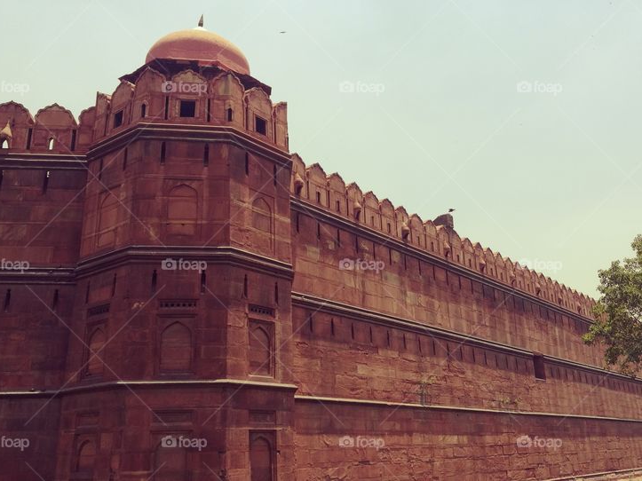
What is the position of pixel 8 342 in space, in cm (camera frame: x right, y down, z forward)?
(-741, 242, 1363)

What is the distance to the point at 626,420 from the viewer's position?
3321 centimetres

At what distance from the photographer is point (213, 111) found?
14308mm

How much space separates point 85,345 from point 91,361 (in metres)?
0.46

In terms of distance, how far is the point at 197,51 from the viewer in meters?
16.1

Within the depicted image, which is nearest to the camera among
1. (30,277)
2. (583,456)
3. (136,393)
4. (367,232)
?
(136,393)

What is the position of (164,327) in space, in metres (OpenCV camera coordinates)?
(-3.43, 1.91, 12.49)

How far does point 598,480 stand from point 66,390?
25740mm

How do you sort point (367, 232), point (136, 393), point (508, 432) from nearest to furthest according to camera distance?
point (136, 393) → point (367, 232) → point (508, 432)

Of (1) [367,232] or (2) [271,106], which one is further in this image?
(1) [367,232]

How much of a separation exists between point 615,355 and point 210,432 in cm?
1620

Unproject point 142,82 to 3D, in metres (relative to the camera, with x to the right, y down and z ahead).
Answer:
(-4.56, -4.06, 14.56)

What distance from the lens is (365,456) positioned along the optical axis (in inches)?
643

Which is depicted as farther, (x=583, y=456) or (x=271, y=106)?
(x=583, y=456)

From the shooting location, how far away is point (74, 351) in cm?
1325

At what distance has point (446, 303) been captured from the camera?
22.8 meters

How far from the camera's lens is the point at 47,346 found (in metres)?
13.7

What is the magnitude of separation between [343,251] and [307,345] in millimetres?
3806

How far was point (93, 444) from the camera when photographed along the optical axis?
39.7 feet

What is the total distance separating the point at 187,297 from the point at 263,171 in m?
4.05

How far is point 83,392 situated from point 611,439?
29.2 m

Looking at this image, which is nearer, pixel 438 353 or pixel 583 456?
pixel 438 353

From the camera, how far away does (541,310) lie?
29.7m
